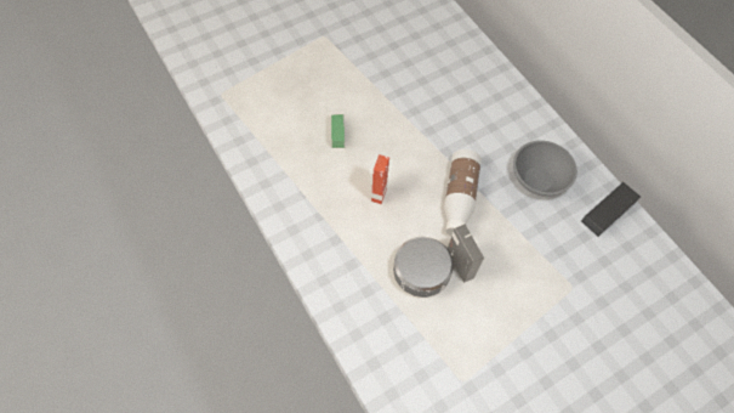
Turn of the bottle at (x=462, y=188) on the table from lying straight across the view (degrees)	78
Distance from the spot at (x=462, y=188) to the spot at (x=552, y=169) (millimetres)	169
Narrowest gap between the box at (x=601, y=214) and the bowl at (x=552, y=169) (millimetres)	47
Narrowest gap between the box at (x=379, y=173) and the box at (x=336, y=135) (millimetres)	90
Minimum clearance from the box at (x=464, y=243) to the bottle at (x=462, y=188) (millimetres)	13
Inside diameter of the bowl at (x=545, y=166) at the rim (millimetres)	91
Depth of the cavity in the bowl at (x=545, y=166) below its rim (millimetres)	37
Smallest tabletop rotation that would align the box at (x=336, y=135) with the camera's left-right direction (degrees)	87
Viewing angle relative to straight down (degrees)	28
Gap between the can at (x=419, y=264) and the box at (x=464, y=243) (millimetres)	6
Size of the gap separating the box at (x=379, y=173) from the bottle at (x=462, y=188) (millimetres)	92
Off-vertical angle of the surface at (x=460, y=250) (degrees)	1
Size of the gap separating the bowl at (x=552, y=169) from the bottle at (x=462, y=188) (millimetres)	49
